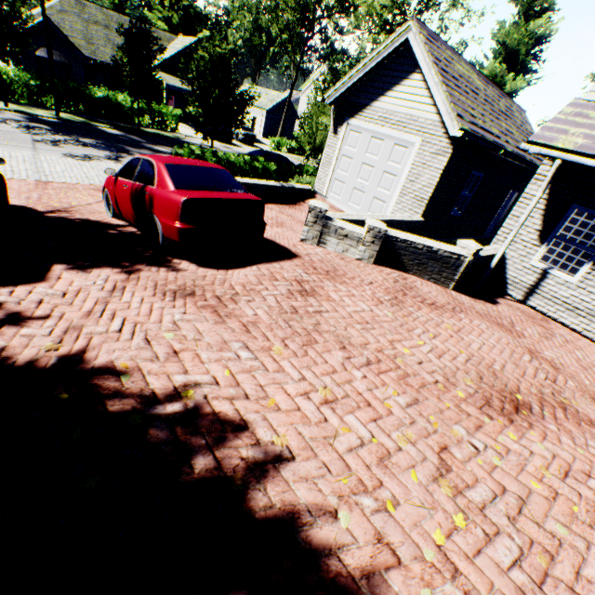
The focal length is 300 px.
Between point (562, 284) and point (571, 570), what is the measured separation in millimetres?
7115

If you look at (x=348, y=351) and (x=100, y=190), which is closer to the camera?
(x=348, y=351)

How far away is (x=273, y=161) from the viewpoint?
15.6 m

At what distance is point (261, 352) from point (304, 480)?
4.86 ft

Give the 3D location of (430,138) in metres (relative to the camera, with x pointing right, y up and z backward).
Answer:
(4.13, 4.94, -9.22)

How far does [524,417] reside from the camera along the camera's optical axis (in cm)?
385

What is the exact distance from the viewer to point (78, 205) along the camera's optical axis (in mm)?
8031

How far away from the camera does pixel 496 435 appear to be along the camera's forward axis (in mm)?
3408

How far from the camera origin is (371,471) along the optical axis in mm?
2650

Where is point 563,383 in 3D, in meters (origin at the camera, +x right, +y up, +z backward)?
(4.49, -1.45, -5.02)

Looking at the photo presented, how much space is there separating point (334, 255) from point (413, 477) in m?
4.86

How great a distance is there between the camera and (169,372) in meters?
3.00

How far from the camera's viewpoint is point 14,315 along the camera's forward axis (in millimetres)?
3350

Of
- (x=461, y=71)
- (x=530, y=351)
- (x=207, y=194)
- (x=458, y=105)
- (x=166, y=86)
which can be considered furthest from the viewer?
(x=166, y=86)

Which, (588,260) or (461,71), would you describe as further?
(461,71)

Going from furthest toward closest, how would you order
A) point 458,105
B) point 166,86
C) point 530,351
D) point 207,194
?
point 166,86 → point 458,105 → point 530,351 → point 207,194

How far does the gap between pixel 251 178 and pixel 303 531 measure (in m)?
14.7

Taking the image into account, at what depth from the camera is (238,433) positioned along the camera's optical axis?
2635 millimetres

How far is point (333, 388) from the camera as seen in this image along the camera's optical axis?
337cm

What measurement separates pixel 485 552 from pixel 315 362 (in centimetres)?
219

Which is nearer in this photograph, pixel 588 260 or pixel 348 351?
pixel 348 351

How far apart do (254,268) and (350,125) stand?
9.07 m

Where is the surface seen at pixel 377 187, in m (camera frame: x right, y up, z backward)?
(2.96, 4.05, -10.95)
